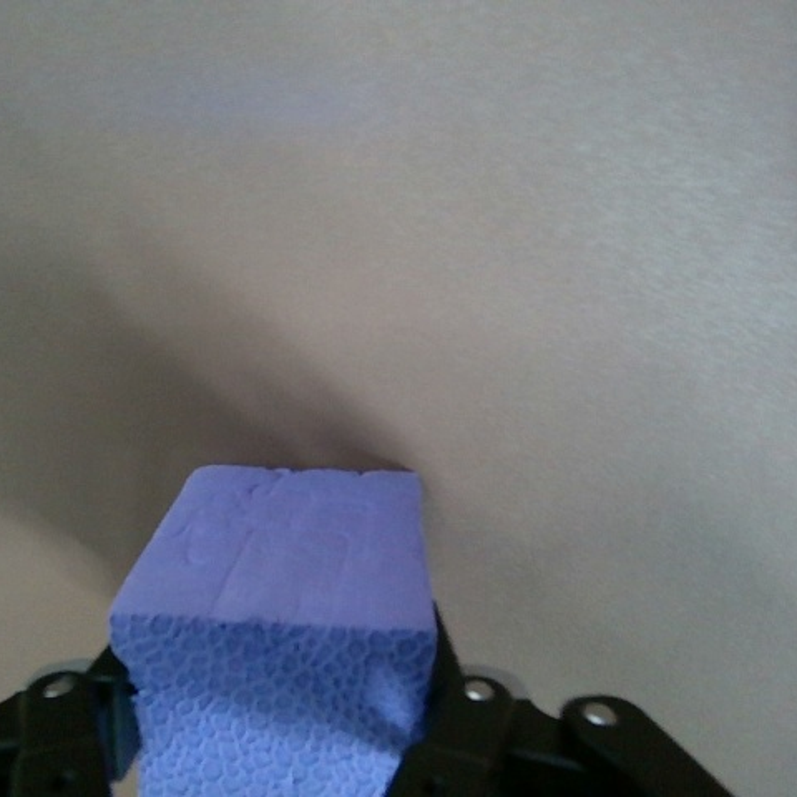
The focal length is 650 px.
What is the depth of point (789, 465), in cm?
15.4
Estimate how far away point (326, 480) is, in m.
0.161
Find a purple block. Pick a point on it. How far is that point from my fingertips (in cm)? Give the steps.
Where the fingertips would meet: pixel (290, 648), depth ~ 16.4 cm
Purple block: pixel (276, 623), depth ~ 11.4 cm
Forward = object depth - fingertip depth = 11.4 - 16.4 = -5.0 cm
Right of the fingertips ~ 0.1 cm
Down from the fingertips ~ -2.3 cm
Total distance = sqrt(forward**2 + right**2 + down**2) = sqrt((-5.0)**2 + 0.1**2 + (-2.3)**2) = 5.5 cm
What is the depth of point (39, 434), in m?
0.171
